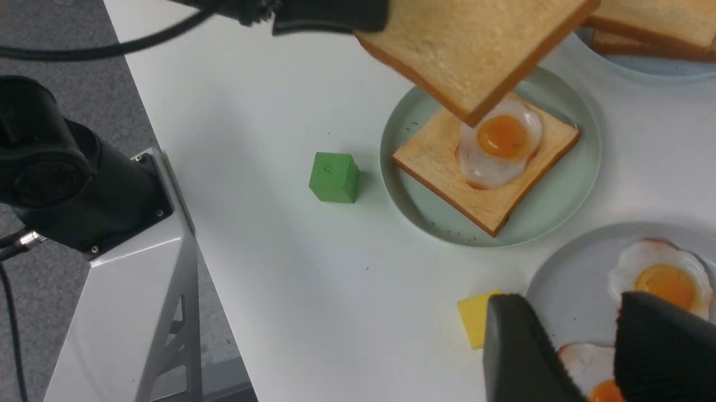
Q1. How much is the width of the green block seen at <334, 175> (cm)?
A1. 4.4 cm

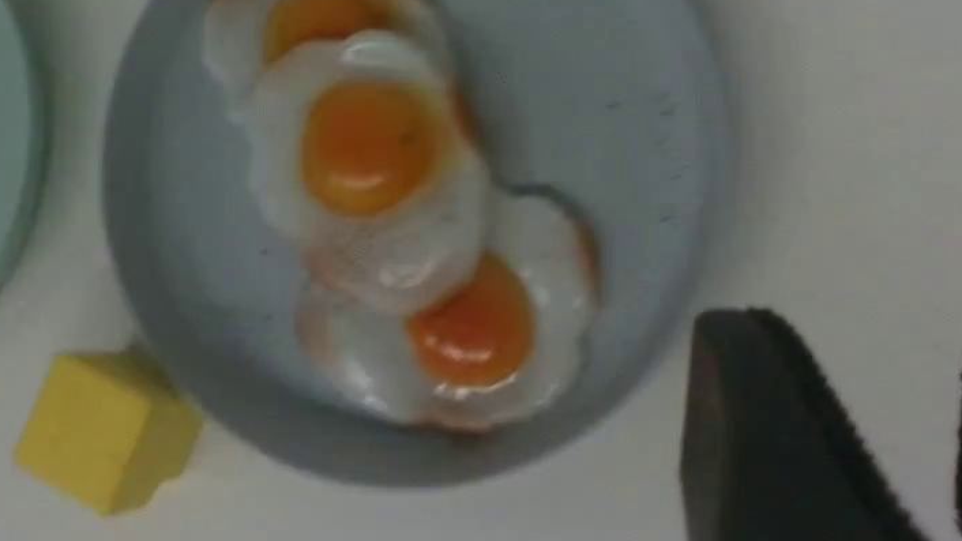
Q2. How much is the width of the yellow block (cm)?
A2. 4.7 cm

